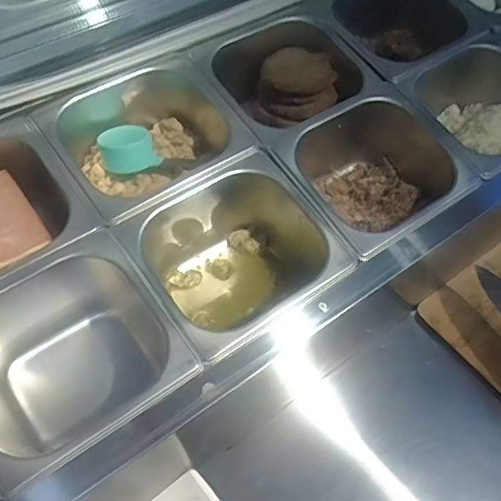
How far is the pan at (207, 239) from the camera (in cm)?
53.7
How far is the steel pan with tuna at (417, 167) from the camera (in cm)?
59.5
